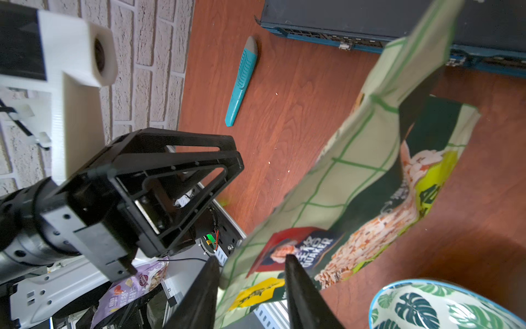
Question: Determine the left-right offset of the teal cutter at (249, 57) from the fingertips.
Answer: Left 0.011 meters.

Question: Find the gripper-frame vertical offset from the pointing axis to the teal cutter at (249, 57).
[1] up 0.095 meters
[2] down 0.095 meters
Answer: [1]

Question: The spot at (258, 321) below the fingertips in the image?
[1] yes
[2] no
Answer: [1]

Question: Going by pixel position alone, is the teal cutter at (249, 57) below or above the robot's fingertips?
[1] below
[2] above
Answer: [2]

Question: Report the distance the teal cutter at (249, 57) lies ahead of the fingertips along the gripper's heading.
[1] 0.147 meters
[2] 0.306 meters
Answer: [2]

